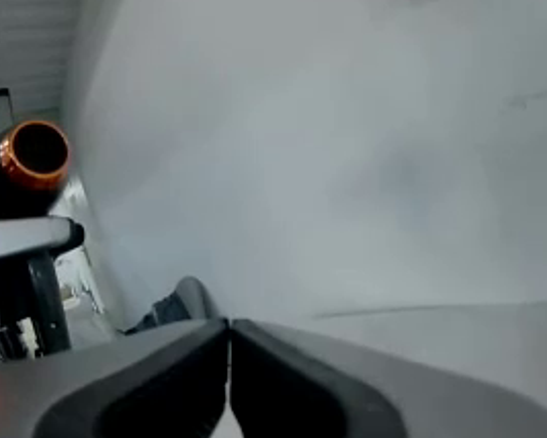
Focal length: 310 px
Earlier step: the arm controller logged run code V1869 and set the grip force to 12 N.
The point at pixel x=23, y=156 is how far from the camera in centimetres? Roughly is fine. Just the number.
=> 21
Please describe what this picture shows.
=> The picture shows a dark gripper in front of a large, pale, mostly plain surface, with a dark cylindrical object that has a shiny copper-coloured rim at the left edge.
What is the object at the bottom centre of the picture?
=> It appears to be a pair of dark gripper fingers.
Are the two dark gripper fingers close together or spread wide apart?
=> The tips of the two fingers are close together, nearly touching.
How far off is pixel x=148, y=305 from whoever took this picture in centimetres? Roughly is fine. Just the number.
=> 197
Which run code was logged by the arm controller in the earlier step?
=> The logged run code was V1869.
